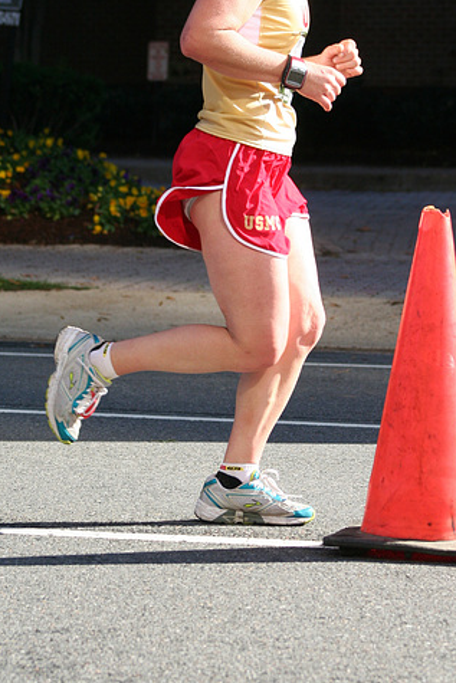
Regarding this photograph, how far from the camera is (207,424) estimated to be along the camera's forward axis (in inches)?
264

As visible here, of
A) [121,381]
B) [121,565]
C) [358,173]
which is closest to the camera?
[121,565]

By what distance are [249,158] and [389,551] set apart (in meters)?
1.28

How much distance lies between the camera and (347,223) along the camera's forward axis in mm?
16000

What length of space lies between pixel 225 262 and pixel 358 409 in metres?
2.87

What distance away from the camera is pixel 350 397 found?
24.4ft

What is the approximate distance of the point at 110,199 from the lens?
549 inches

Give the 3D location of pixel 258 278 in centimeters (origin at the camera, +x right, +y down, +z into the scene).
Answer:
(9, -19, 439)

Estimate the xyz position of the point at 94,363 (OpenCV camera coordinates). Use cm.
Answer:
(-43, 7, 460)

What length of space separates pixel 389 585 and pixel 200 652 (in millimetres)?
782

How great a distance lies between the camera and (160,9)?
2749 cm

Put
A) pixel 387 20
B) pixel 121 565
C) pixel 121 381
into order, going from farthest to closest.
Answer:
pixel 387 20
pixel 121 381
pixel 121 565

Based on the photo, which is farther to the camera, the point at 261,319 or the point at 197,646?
the point at 261,319

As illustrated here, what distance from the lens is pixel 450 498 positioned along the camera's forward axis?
4.27 m

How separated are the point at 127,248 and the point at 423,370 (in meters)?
9.20

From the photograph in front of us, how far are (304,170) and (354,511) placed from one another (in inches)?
652

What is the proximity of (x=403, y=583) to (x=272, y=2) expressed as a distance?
180 cm

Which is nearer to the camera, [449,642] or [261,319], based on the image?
[449,642]

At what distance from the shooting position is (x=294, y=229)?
4.58 meters

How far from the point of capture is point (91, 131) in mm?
18022

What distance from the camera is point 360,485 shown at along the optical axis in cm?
546

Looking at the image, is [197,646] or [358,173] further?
[358,173]

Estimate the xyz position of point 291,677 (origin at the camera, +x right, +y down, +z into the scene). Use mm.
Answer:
(147, 779, 3313)
